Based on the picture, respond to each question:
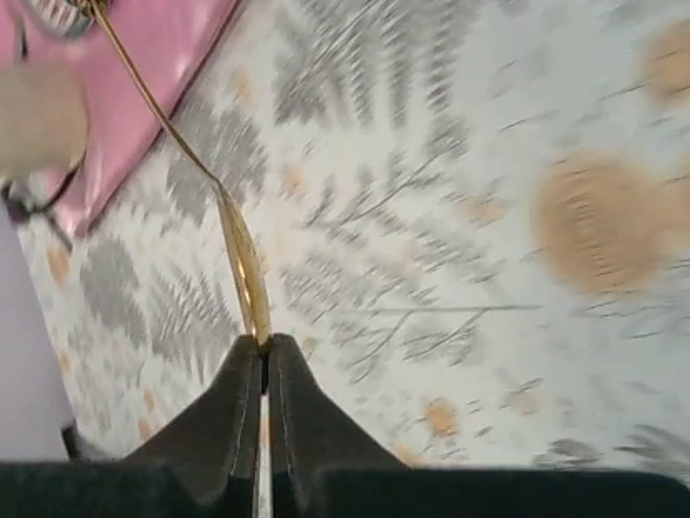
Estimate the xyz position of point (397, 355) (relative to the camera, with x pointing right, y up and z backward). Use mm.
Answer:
(23, -44, -305)

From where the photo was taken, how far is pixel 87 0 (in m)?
0.149

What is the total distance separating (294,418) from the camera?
0.093m

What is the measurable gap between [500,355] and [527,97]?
9.9 cm

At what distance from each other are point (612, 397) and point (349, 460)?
0.177 metres

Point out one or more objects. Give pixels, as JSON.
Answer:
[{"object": "spoon", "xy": [244, 280]}]

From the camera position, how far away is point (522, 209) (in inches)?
9.23

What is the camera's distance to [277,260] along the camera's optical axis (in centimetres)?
35.7

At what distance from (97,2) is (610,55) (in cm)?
14.3

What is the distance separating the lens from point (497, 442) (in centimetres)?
27.5

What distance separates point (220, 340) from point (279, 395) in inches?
13.36

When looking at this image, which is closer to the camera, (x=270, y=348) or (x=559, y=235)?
(x=270, y=348)

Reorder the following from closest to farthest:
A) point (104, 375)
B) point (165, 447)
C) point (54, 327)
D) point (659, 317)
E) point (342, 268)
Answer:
1. point (165, 447)
2. point (659, 317)
3. point (342, 268)
4. point (104, 375)
5. point (54, 327)

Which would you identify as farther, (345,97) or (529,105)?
(345,97)

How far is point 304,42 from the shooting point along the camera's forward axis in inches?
11.47

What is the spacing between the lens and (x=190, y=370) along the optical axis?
487mm

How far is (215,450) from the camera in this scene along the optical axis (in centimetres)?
8.0

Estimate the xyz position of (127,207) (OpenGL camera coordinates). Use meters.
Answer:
(-0.166, 0.039, -0.486)
